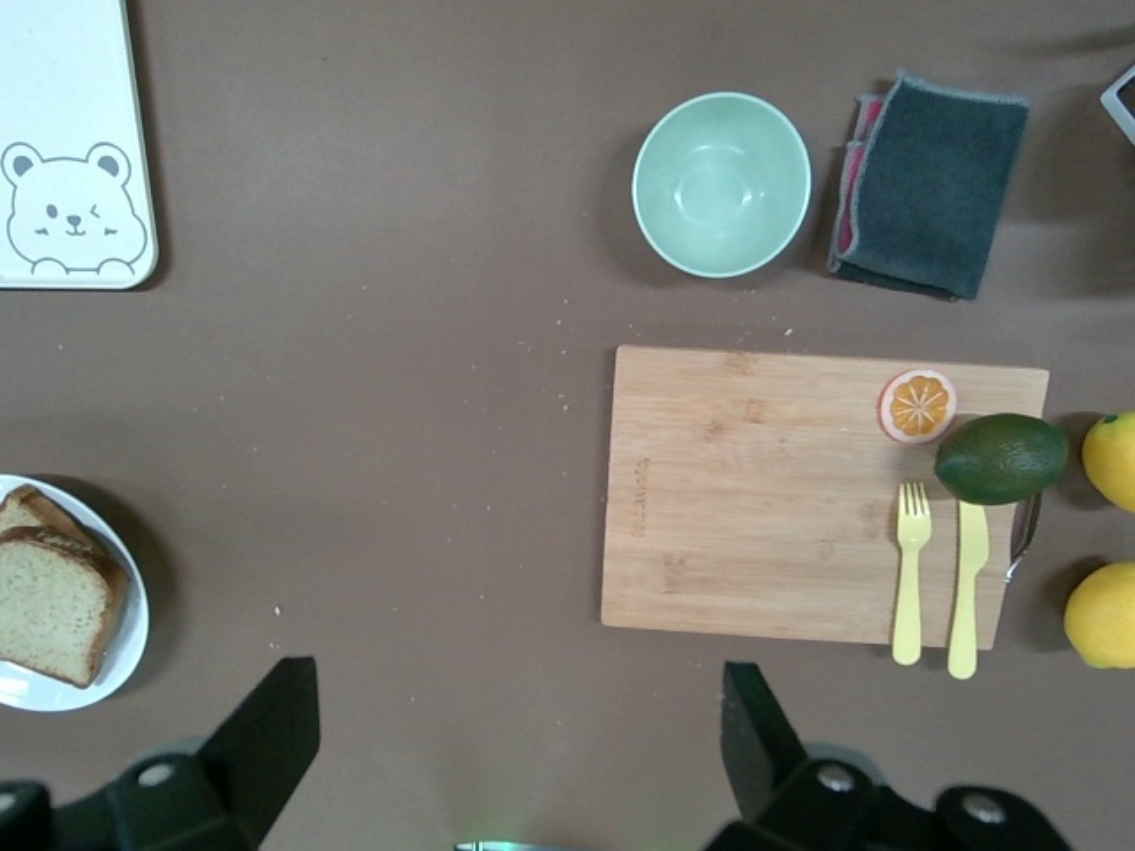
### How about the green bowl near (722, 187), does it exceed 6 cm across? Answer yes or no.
yes

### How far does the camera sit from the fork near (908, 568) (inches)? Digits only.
21.6

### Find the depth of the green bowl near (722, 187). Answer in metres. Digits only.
0.496

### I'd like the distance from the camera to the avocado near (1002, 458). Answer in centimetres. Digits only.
47.2

